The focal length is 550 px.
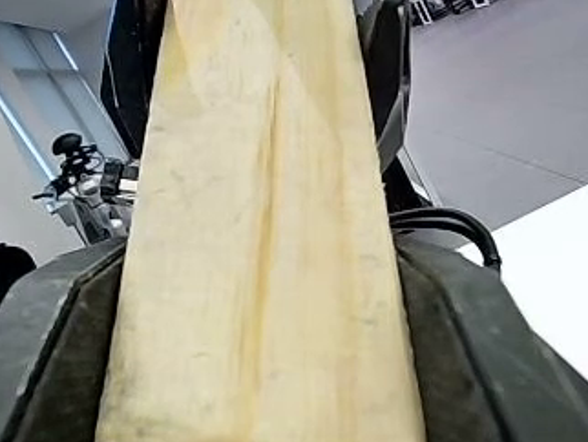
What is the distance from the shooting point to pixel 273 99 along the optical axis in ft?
0.30

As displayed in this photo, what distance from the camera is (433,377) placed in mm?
67

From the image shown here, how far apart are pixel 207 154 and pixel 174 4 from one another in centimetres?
3.6

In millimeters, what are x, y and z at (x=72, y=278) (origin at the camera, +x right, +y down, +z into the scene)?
(-28, 7, 69)

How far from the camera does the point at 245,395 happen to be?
0.226ft

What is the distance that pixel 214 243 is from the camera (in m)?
0.08

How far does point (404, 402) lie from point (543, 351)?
17mm

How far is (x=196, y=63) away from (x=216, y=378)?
5.5 cm

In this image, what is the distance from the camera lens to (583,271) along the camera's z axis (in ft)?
1.86

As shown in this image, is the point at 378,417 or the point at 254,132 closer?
the point at 378,417

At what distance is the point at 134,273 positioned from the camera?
2.98 inches

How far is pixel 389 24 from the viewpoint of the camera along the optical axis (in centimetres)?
11.5

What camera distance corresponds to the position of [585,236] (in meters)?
0.62

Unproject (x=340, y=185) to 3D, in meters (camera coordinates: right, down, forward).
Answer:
(0.007, -0.006, 0.086)

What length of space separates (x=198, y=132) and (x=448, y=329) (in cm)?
4.9

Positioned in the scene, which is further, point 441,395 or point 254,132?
point 254,132

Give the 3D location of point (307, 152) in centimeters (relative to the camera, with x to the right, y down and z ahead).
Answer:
(0.2, -1.1, 8.8)

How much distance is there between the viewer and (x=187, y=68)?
9.6 cm
